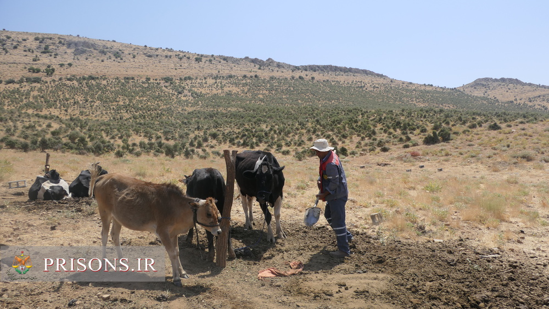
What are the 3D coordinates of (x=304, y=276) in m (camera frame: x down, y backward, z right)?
(2.19, -6.11, 0.54)

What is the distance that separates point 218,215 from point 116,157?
22697mm

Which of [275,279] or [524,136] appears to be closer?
[275,279]

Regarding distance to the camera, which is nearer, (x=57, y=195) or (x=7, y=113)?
(x=57, y=195)

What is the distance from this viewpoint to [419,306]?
16.8 feet

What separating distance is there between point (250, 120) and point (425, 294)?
44.7 m

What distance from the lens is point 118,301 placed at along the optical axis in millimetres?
4934

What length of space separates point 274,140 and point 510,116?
29654mm

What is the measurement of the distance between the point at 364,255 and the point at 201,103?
60715 mm

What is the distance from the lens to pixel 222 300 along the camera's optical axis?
16.9 ft

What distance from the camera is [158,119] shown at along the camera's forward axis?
50.1 meters

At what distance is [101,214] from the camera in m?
6.23

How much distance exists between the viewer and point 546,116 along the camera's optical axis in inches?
1586

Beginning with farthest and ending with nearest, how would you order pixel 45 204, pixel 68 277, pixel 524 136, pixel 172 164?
pixel 524 136, pixel 172 164, pixel 45 204, pixel 68 277

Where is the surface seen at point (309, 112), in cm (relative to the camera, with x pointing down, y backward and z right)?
(-661, -5409, 552)

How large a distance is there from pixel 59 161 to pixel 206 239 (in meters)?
15.2

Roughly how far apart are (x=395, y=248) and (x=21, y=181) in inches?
486

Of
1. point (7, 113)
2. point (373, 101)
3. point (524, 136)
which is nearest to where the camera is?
point (524, 136)

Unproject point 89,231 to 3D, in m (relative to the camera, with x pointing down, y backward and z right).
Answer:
(1.82, -8.03, -4.36)

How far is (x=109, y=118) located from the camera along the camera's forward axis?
49.1 metres

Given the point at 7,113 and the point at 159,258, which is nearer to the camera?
the point at 159,258

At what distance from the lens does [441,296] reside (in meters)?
5.41

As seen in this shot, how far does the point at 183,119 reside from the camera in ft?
167
